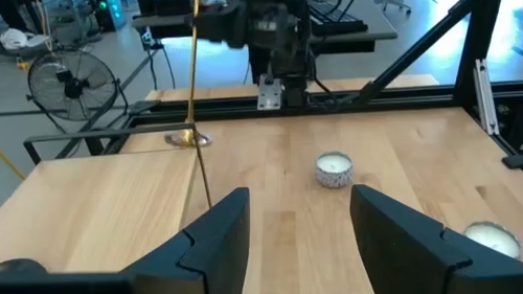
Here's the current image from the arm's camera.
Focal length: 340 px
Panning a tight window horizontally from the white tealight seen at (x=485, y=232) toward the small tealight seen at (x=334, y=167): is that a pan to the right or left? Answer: left
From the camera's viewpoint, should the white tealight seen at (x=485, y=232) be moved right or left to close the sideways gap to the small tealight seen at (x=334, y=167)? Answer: left
